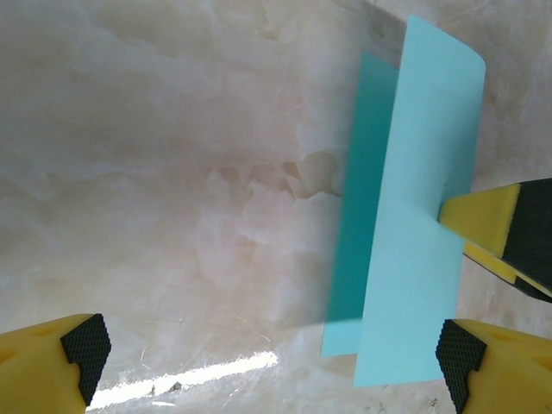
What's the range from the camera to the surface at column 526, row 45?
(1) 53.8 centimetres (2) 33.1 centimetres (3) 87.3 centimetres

(2)

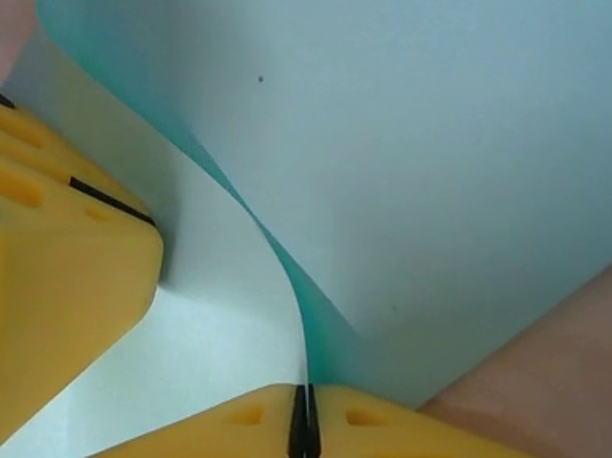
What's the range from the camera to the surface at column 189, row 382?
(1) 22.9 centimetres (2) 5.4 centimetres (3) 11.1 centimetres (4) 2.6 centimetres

(3)

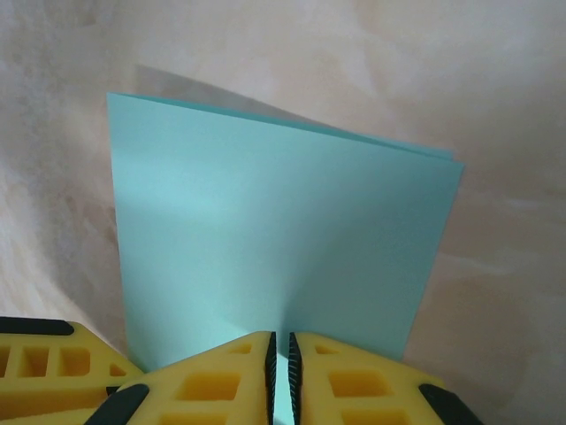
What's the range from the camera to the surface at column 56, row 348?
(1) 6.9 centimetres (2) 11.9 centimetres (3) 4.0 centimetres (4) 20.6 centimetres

(2)

